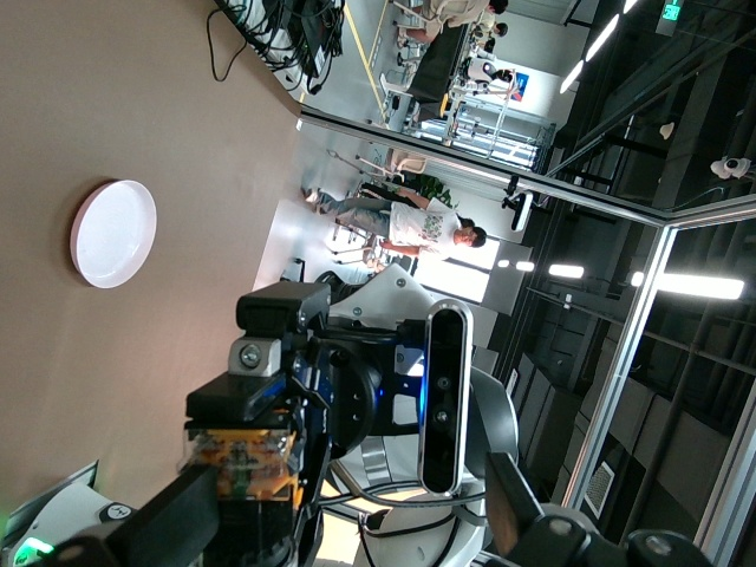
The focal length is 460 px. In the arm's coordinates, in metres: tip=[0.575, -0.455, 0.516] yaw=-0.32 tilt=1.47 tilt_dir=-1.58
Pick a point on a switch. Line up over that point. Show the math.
Switch: at (242, 464)
Spot straight below the gripper: (314, 449)
Offset right in the picture ~ -0.006 m
Offset up in the picture ~ 0.033 m (measured in the arm's xy plane; from this camera angle, the point appears below the landing spot)
Picture right, in the arm's axes = (cos(yaw), sin(yaw)) = (cos(-0.32), sin(-0.32)) = (0.949, -0.315)
Picture up, in the arm's axes = (-sin(yaw), cos(yaw)) = (0.315, 0.949)
Move = offset right * picture right + offset up * picture up = -0.006 * (0.949, -0.315) + 0.033 * (0.315, 0.949) = (0.005, 0.033) m
Target = tip + move = (0.575, -0.455) + (0.005, 0.033) = (0.580, -0.422) m
Distance to move = sqrt(0.005**2 + 0.033**2) = 0.033 m
Lined up to begin with (within 0.02 m)? 0.033 >= 0.02, so no
